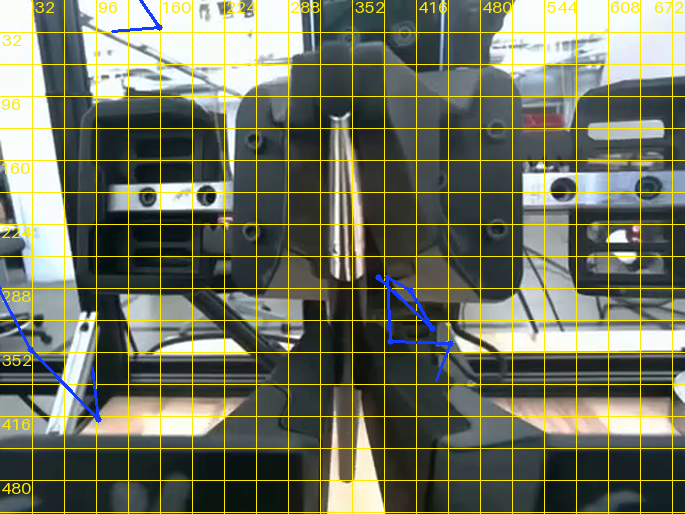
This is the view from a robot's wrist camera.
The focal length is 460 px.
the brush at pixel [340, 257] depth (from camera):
10 cm
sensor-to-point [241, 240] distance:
12 cm
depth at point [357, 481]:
39 cm
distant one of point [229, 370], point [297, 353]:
Point [229, 370]
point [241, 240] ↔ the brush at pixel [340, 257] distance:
3 cm
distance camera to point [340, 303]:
10 cm
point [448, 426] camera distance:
6 cm
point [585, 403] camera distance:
50 cm
